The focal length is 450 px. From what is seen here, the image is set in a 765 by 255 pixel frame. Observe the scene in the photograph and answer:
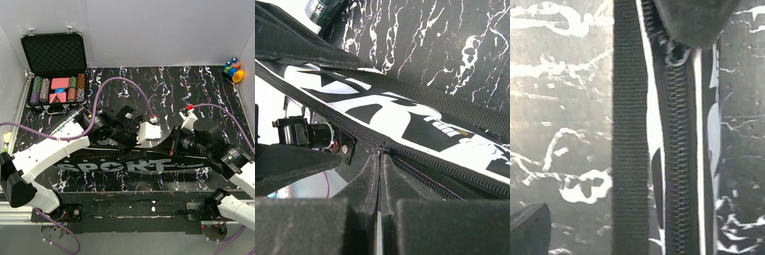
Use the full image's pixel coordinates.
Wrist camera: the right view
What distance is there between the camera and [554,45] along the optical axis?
1.168ft

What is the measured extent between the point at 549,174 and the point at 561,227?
4.5 cm

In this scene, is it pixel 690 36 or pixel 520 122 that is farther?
pixel 520 122

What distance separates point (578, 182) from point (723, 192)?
0.381 ft

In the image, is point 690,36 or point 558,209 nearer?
point 690,36

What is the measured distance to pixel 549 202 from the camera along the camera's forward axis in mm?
365

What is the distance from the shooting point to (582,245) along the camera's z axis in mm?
363

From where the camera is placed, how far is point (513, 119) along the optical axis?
1.198 feet

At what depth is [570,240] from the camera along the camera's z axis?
36.4cm

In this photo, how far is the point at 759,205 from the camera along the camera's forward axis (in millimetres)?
338

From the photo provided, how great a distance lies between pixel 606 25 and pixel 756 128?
0.455 feet

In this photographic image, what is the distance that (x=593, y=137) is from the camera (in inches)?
14.01

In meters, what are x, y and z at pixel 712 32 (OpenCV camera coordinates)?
(0.021, -0.026, 0.123)

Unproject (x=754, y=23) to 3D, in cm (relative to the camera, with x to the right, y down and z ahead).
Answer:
(8.8, -7.7, 33.1)

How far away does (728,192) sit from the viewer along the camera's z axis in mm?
341
